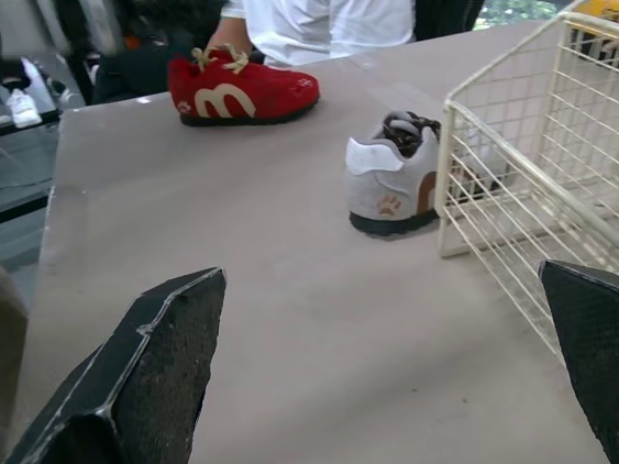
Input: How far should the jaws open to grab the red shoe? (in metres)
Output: around 0.078 m
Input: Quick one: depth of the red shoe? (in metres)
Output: around 0.446 m
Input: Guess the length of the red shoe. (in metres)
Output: around 0.161 m
